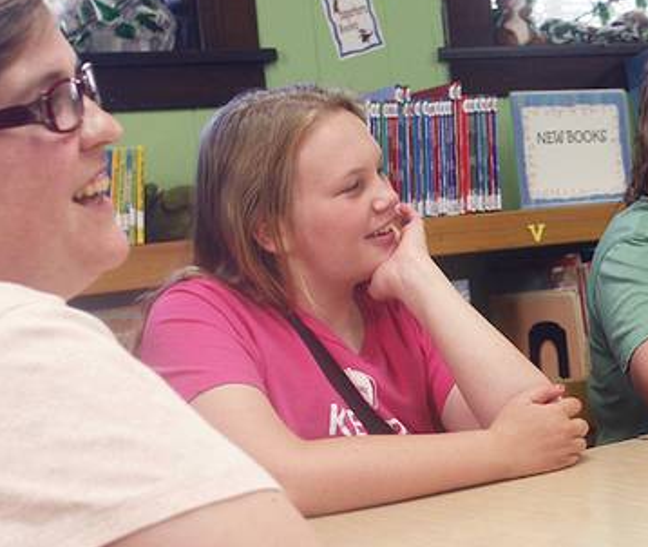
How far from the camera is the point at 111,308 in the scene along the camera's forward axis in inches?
96.5

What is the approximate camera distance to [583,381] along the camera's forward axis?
2755 millimetres

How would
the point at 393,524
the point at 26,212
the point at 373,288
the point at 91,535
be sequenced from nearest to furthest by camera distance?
the point at 91,535 → the point at 26,212 → the point at 393,524 → the point at 373,288

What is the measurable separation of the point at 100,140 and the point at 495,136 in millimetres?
1907

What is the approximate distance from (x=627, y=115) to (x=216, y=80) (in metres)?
1.01

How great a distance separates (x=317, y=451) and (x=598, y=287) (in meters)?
0.70

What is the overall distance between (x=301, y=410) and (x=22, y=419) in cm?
90

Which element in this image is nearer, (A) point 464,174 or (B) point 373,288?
(B) point 373,288

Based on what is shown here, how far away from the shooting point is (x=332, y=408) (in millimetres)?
1613

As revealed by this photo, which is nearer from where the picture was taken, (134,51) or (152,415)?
(152,415)

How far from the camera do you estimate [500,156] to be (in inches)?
125

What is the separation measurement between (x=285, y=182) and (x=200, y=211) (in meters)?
0.14

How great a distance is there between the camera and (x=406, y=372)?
5.97ft

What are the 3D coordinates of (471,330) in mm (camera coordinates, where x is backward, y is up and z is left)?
(-1681, -77, -197)

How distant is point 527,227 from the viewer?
2.78 metres

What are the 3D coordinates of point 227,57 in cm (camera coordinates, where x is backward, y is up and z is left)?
(-290, 48, 22)

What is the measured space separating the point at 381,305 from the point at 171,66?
1.18 m

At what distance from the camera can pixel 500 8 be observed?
10.8 ft

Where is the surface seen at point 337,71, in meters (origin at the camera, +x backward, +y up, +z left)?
(-3.05, 0.48, -0.03)

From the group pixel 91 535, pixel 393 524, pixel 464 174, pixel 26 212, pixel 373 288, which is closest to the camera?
pixel 91 535

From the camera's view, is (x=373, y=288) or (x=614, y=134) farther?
(x=614, y=134)

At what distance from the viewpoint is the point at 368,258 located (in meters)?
1.77

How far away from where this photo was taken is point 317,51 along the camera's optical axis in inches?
120
